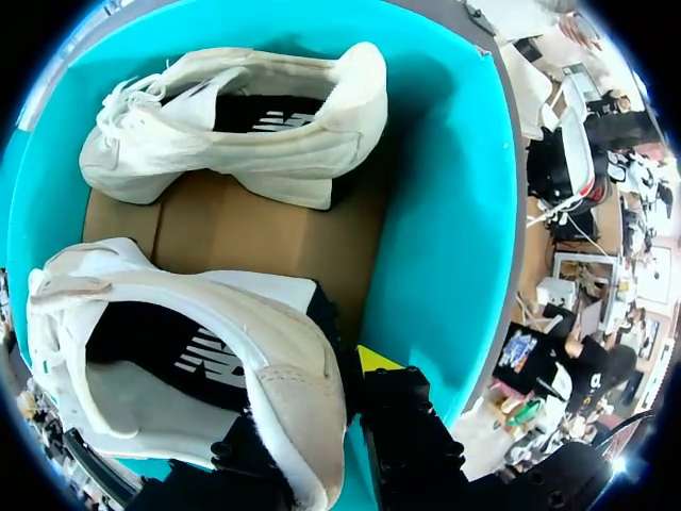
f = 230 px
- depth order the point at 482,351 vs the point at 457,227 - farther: The point at 457,227.
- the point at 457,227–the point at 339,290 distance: 11.9 centimeters.
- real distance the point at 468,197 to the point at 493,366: 30.1 centimeters.
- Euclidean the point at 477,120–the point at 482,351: 11.1 centimeters.
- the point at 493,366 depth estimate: 25.3 centimeters.
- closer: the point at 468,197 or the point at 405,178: The point at 468,197.
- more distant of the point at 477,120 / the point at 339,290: The point at 339,290.
